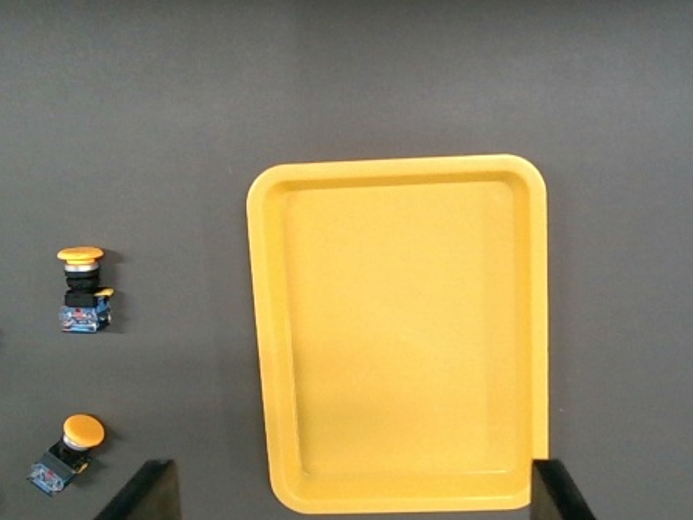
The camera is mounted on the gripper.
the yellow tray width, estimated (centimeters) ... 26.7
